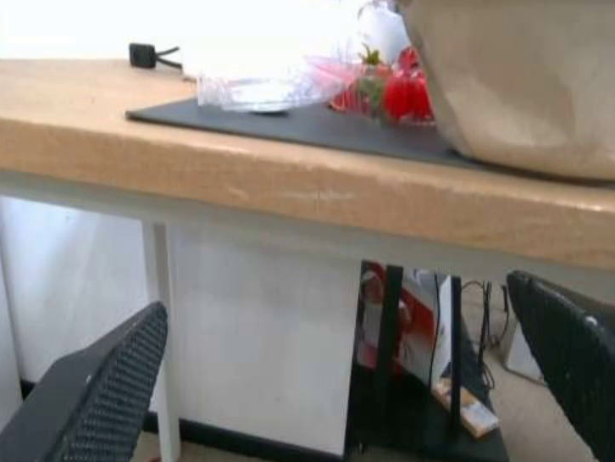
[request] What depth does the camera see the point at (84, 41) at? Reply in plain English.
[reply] In camera coordinates, the point at (84, 41) has a depth of 850 millimeters.
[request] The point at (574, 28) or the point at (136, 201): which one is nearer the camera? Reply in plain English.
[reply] Between the point at (136, 201) and the point at (574, 28), the nearer to the camera turns out to be the point at (574, 28).
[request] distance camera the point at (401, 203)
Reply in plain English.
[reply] The distance between the lens and the point at (401, 203) is 181 millimeters.
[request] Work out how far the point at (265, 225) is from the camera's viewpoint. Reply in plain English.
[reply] The point at (265, 225) appears at a camera distance of 205 millimeters.
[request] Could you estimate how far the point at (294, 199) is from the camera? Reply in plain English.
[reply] The distance between the lens and the point at (294, 199) is 188 millimeters.
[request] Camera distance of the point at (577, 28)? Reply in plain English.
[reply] In camera coordinates, the point at (577, 28) has a depth of 162 millimeters.
